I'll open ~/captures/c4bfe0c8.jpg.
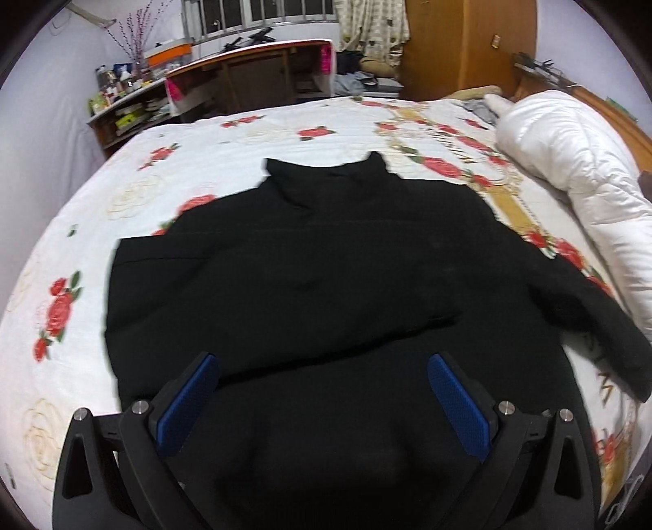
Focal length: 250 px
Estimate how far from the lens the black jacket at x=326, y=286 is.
21.6cm.
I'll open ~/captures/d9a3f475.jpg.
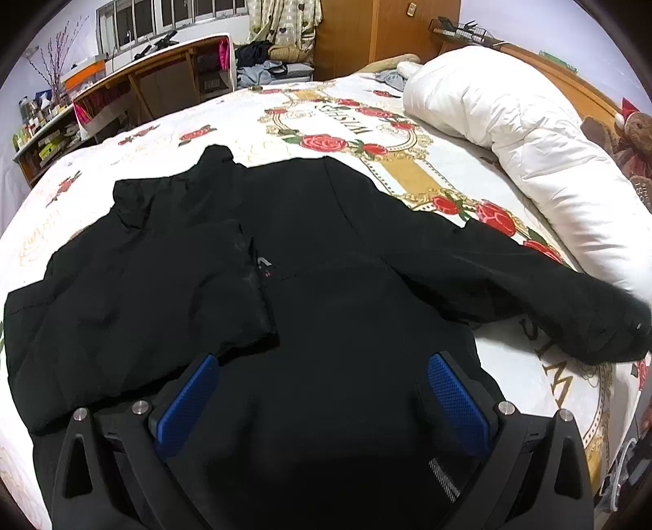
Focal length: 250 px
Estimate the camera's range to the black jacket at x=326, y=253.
21.6cm.
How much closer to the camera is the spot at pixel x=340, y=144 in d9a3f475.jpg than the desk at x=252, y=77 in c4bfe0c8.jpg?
64.9cm.
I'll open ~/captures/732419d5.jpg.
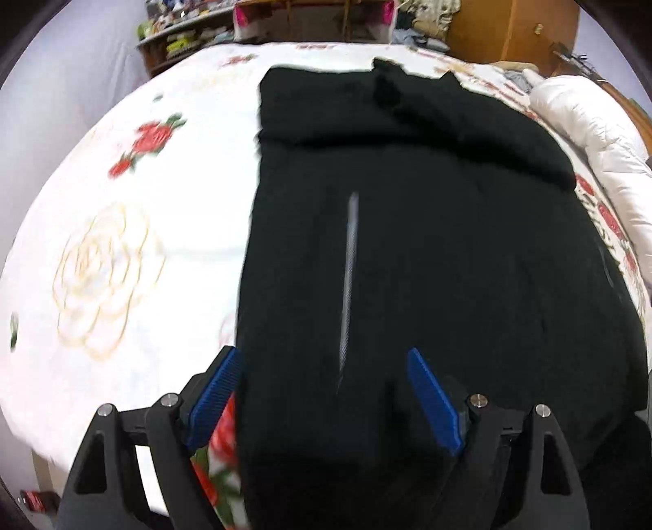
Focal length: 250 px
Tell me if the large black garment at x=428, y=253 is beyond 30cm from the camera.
No.
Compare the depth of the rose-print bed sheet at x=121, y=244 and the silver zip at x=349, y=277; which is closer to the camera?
The silver zip.
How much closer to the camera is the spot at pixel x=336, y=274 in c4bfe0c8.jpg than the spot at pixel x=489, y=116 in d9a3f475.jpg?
11.6cm.
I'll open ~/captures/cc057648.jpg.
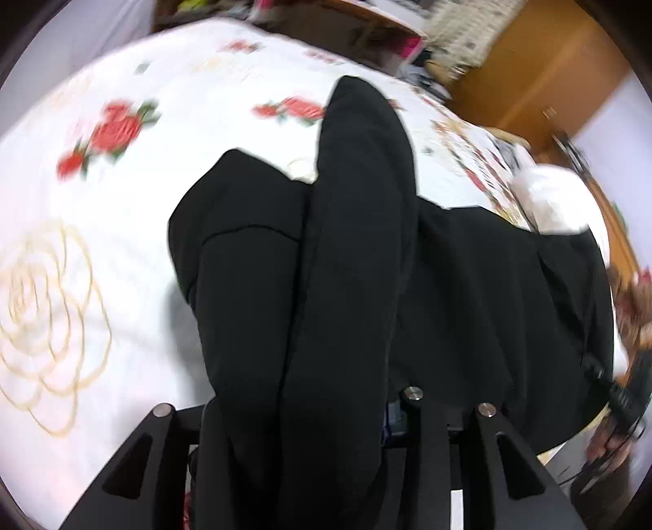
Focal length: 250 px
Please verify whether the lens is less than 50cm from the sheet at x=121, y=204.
Yes.
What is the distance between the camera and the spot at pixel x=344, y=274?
7.7cm.
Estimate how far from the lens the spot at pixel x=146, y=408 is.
15.1cm.
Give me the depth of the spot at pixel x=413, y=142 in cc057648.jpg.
52.8cm.
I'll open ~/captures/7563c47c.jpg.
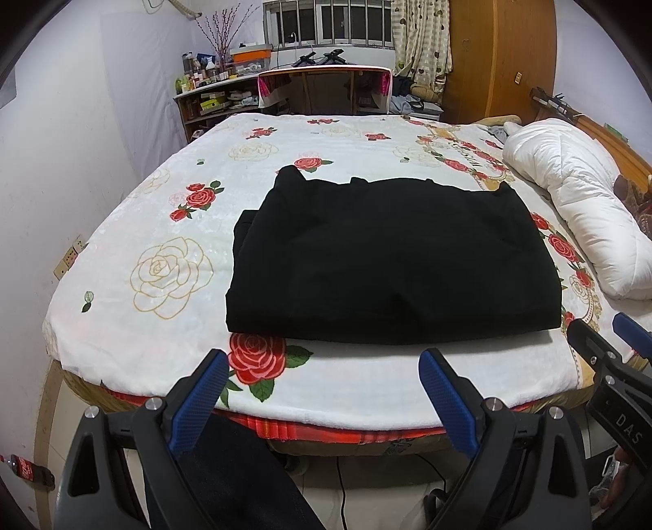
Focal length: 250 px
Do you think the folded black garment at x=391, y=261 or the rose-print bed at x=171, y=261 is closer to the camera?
The folded black garment.
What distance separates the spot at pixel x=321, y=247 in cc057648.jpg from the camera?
8.0cm.
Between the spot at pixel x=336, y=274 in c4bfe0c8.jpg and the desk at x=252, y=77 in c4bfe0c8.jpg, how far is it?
152.1cm.
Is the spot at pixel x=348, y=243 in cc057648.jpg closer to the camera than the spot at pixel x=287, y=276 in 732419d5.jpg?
Yes.
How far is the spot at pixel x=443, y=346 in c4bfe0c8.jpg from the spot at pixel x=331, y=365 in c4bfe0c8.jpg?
9.9cm.
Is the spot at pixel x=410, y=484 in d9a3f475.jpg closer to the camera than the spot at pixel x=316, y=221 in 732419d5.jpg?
Yes.
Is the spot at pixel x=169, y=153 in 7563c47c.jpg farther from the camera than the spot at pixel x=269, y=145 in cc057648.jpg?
Yes.
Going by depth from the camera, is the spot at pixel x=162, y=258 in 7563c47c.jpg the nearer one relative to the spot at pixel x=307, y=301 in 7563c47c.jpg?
No.
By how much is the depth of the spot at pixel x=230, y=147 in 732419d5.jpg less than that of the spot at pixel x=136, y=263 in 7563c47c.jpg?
13.6cm.
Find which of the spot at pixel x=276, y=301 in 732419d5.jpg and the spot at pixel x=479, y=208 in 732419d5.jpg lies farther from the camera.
The spot at pixel x=479, y=208 in 732419d5.jpg.
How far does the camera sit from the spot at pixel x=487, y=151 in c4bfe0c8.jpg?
55.7cm.
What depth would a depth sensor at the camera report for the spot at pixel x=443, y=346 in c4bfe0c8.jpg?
19.6cm.
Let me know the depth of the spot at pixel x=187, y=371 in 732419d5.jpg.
16.3cm.
